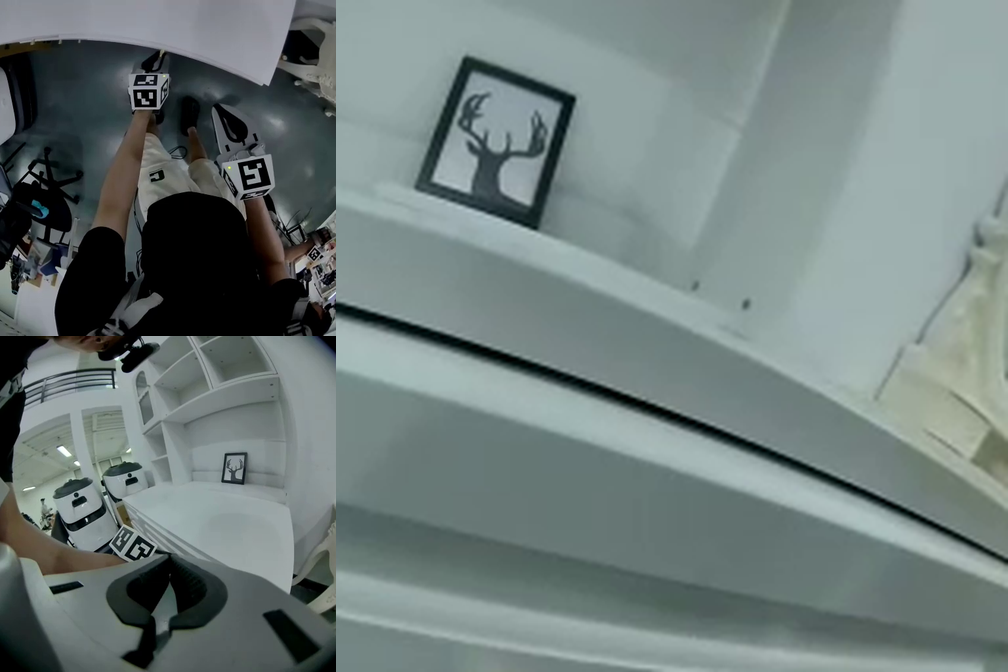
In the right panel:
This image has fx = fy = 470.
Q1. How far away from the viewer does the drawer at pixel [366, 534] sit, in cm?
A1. about 7.8 cm

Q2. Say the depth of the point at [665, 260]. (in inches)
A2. about 29.5 in

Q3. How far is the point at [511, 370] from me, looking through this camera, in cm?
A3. about 9.2 cm

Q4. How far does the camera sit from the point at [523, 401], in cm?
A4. about 8.8 cm

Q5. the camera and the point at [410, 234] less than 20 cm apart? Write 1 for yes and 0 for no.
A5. 1

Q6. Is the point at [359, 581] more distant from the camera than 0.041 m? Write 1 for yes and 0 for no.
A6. 1

